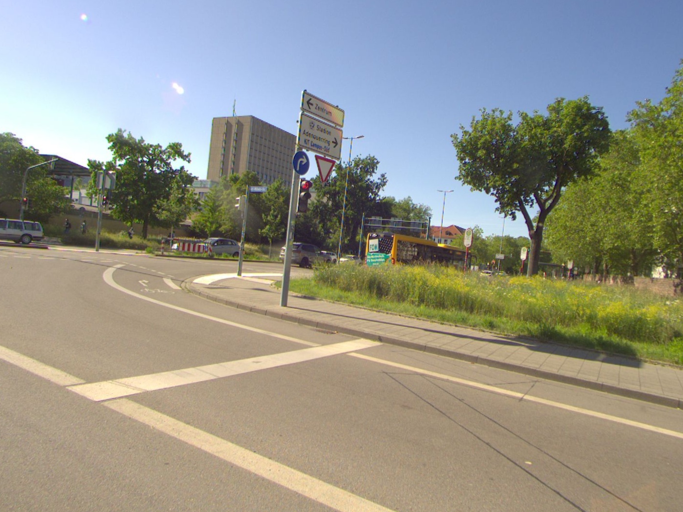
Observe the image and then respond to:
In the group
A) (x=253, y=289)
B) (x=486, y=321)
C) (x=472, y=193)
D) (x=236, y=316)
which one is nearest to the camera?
(x=236, y=316)

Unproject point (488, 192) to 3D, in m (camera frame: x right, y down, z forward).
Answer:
(7.89, -3.28, 25.84)

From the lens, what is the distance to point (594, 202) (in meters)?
45.8

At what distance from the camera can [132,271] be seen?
17.1 meters

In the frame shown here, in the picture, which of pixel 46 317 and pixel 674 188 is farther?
pixel 674 188

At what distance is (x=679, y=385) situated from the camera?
8.06 meters

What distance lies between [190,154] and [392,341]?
51164 millimetres

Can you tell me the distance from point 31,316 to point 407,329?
7234mm

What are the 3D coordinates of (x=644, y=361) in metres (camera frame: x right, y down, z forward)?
(6.17, 2.07, 9.74)

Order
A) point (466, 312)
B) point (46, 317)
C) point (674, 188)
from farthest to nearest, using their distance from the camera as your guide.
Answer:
point (674, 188) > point (466, 312) > point (46, 317)

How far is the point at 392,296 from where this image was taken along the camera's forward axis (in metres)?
14.7

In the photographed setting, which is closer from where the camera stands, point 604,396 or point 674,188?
point 604,396

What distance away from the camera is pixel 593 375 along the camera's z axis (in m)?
8.15

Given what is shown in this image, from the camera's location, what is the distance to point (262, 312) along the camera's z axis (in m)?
11.4

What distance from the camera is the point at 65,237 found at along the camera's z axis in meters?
38.3

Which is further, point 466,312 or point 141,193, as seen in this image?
point 141,193

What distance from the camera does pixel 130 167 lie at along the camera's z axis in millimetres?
52559

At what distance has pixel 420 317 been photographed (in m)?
12.5

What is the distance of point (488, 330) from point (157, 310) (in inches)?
297

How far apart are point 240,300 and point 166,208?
36234 millimetres

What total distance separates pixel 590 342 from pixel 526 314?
225 centimetres

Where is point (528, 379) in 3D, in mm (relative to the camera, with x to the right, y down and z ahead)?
(3069, 1955, 7883)

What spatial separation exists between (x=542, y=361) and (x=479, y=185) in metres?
19.3
